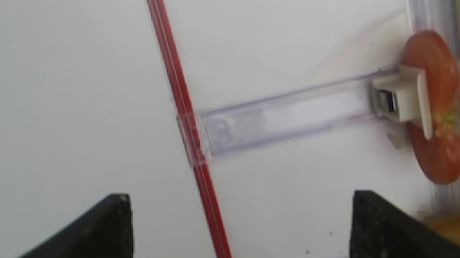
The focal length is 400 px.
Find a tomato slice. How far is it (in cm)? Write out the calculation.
Pixel: (439, 155)
Opposite edges: (426, 30), (443, 183)
Size in pixels = sqrt((443 - 426)**2 + (183 - 30)**2) = 154 px
Physical size ~ 9.1 cm
Depth = focal length * physical size / size in pixels = 400 * 9.1 / 154 = 23.6 cm
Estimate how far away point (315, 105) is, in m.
0.283
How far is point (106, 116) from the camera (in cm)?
28.4
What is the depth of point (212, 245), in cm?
30.8
